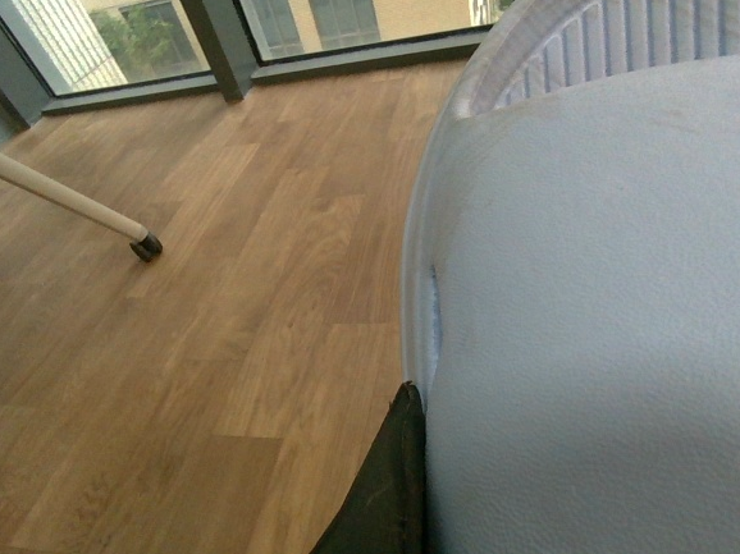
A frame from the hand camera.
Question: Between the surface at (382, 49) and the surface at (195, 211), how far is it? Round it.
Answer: About 64 centimeters.

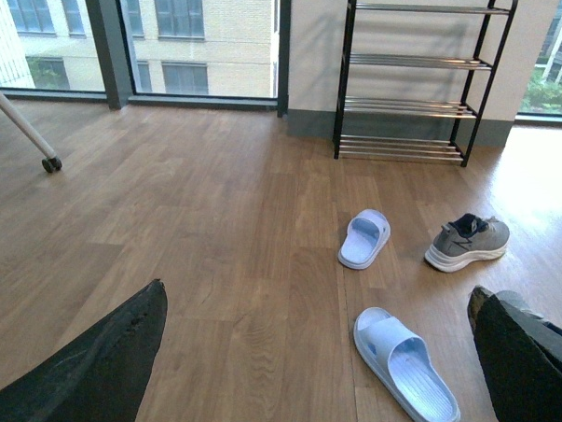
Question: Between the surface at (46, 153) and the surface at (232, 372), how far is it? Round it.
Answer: About 115 centimeters.

